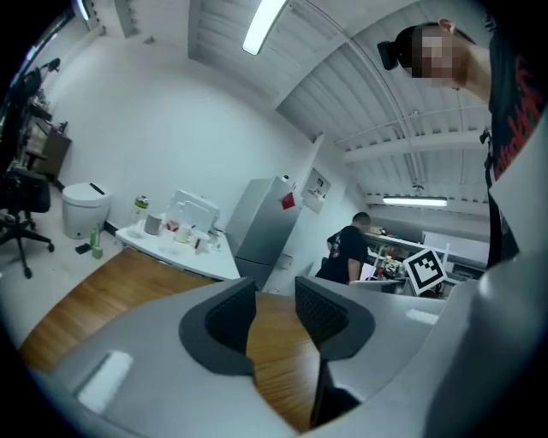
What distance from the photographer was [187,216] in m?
0.73

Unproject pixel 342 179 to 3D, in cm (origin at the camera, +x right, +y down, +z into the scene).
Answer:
(125.7, -70.0, 222.4)

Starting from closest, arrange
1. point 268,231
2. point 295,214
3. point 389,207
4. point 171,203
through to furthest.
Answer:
point 171,203 → point 268,231 → point 295,214 → point 389,207

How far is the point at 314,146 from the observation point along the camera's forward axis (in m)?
1.99

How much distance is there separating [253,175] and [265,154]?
357mm

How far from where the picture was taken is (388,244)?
2.19 m

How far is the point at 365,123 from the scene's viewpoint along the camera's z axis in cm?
142.8

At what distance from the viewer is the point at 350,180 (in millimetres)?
2464

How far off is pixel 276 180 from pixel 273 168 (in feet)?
2.12

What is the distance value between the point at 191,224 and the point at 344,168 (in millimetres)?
2585

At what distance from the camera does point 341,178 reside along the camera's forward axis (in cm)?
220.9

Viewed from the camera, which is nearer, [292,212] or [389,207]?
[292,212]

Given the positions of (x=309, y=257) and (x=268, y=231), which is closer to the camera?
(x=268, y=231)

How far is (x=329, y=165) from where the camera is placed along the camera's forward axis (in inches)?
80.59

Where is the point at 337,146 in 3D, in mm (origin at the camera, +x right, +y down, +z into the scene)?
(1170, -1307, 2110)

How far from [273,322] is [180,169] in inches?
66.71

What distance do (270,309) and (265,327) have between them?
0.13 m

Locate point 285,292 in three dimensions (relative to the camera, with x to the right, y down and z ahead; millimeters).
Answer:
(171, 1272, 1949)

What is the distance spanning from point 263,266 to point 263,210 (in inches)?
23.90

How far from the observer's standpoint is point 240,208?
4.811 feet

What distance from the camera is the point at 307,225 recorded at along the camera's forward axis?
198.6cm

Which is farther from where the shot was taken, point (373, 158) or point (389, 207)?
point (389, 207)

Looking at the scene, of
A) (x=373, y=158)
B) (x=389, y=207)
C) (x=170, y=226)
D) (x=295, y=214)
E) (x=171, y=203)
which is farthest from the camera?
(x=389, y=207)
